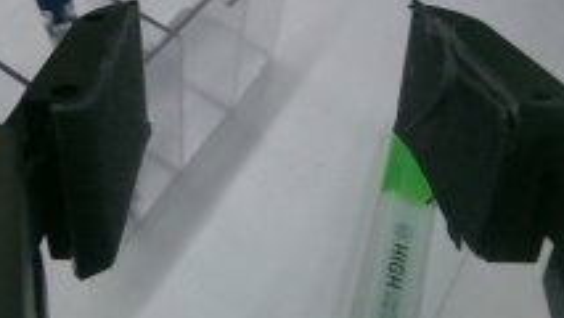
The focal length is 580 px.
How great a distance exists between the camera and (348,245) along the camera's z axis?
25.5 centimetres

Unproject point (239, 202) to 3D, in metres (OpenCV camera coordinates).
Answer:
(-0.019, 0.019, 0.257)

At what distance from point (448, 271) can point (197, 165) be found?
118 mm

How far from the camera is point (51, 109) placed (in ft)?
0.26

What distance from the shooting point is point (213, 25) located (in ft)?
0.64

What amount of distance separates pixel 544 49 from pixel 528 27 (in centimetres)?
1.6

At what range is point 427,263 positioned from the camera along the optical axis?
0.820 ft

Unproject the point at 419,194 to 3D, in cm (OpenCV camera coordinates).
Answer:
(5.8, 1.5, 25.5)

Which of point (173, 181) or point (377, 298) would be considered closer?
point (377, 298)

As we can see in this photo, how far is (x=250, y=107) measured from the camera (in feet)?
0.93

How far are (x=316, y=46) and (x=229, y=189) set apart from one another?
9.8cm

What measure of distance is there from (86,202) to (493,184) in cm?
6.2

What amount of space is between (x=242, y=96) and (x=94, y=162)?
0.20 metres

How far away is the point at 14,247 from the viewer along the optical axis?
59mm

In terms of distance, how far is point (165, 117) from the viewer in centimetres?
20.5

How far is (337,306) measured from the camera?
0.24m

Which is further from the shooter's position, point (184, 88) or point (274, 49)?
point (274, 49)

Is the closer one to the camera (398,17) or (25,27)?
(25,27)

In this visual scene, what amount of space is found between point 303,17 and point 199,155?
0.10 meters

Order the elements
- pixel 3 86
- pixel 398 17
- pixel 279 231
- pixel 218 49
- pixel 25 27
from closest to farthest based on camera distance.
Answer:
pixel 3 86 → pixel 25 27 → pixel 218 49 → pixel 279 231 → pixel 398 17

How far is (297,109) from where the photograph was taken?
0.28 metres

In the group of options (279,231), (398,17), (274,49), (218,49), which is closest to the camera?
(218,49)

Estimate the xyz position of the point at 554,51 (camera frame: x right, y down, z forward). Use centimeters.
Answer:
(15.1, -6.1, 32.8)
